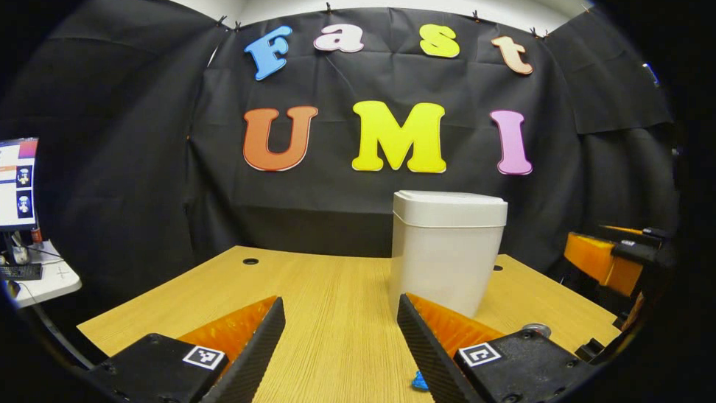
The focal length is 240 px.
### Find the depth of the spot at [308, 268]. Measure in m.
approx. 0.68 meters

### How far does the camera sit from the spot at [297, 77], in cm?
approx. 85 centimeters

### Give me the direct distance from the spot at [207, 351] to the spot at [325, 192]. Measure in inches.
approx. 31 inches

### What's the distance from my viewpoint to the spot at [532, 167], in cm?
approx. 76 centimeters

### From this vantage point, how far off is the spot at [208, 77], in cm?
approx. 77 centimeters

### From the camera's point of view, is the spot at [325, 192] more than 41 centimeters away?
yes

